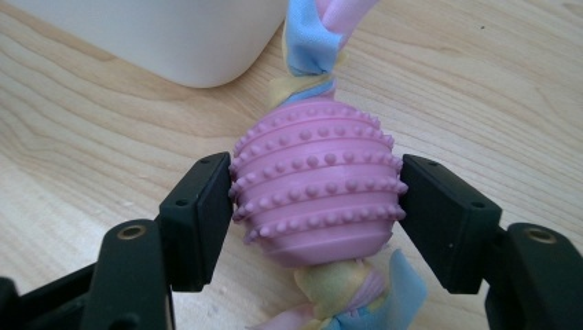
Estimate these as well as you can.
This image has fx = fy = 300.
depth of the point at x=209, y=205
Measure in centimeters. About 7.8 centimeters
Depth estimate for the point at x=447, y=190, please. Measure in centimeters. About 7.7 centimeters
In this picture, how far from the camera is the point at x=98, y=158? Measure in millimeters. About 154 millimeters
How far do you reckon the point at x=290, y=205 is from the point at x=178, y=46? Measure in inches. About 3.4 inches
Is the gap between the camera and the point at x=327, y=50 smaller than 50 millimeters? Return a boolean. False
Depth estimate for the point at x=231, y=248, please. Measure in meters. About 0.141 meters
